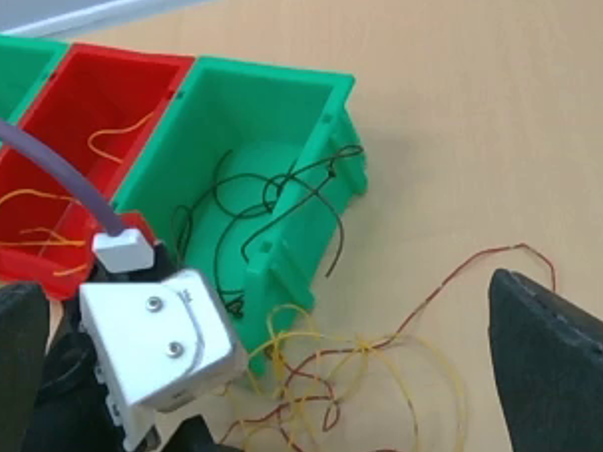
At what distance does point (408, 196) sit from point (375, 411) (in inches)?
5.60

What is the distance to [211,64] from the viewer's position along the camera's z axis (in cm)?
52.0

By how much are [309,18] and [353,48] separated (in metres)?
0.057

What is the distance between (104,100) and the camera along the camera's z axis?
0.618 m

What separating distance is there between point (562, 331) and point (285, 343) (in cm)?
37.7

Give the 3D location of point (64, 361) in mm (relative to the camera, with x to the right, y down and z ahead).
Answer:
(-101, 58, 336)

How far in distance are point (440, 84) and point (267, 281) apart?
0.208 metres

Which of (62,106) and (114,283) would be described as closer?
(114,283)

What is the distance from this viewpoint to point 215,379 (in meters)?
0.285

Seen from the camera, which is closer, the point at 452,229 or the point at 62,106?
the point at 452,229

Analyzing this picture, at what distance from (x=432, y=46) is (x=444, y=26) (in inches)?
0.81

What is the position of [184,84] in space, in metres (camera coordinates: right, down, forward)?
(-0.078, -0.094, 0.520)

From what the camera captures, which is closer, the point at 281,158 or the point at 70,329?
the point at 70,329

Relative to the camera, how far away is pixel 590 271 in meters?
0.442

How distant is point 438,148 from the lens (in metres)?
0.521

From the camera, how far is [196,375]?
0.274 metres

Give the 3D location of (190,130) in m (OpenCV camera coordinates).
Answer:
(-0.075, -0.065, 0.530)

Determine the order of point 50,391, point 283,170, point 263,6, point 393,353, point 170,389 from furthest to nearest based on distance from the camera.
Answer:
point 263,6
point 283,170
point 393,353
point 50,391
point 170,389

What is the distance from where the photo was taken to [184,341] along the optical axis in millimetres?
276

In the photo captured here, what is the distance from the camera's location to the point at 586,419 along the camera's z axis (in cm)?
10.2

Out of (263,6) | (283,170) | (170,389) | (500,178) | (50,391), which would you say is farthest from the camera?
(263,6)

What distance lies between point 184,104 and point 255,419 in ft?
0.674

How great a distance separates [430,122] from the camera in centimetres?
53.5
